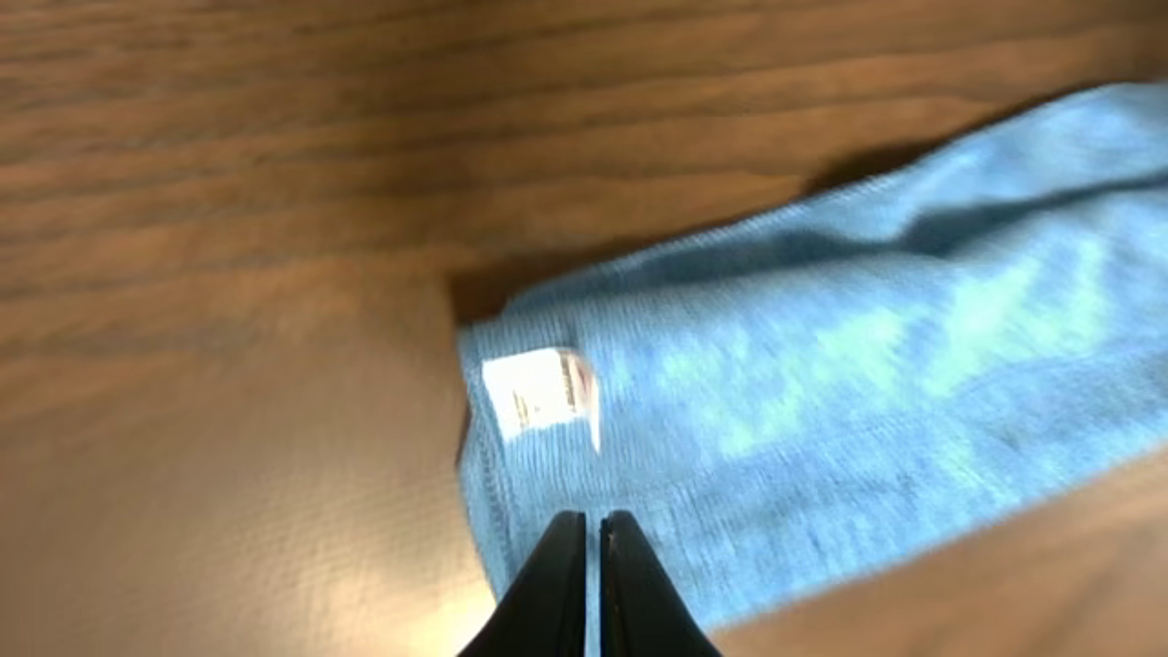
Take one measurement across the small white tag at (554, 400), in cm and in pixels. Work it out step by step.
True span ≈ 2.9 cm
Edge pixels: (490, 403), (598, 399)
Span in the image = √((598 - 490)² + (403 - 399)²) = 108 px
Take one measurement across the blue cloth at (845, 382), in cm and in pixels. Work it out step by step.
True span ≈ 12.4 cm
Edge pixels: (783, 208), (908, 557)
Span in the image = √((908 - 783)² + (557 - 208)²) = 371 px
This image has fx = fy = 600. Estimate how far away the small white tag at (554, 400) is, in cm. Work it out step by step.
Depth = focal length × true span / span in the image = 600 × 2.9 / 108 = 16.1 cm
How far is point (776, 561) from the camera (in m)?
0.188
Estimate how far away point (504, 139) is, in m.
0.173
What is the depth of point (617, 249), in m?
0.183
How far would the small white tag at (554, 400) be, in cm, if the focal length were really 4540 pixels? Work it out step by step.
Depth = focal length × true span / span in the image = 4540 × 2.9 / 108 = 121.9 cm
